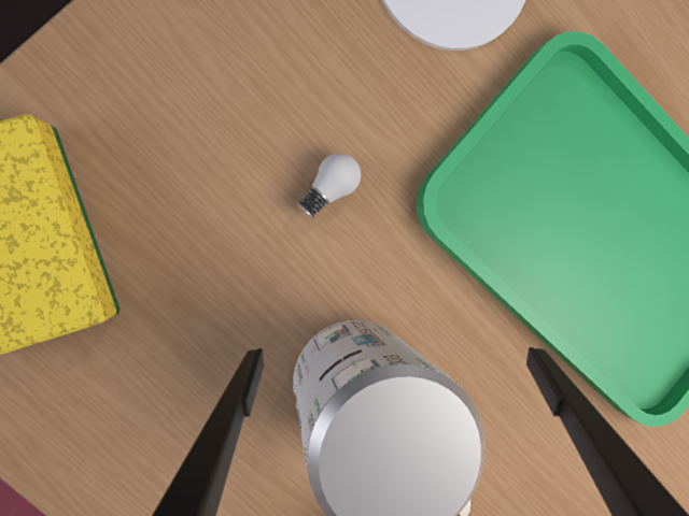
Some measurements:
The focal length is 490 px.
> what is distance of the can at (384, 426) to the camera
19.0 centimeters
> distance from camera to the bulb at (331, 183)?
27.1 centimeters
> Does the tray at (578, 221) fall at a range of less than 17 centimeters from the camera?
No
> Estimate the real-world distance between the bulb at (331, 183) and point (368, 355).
10.4 centimeters
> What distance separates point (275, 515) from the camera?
29.7 centimeters
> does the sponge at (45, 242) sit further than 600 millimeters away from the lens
No
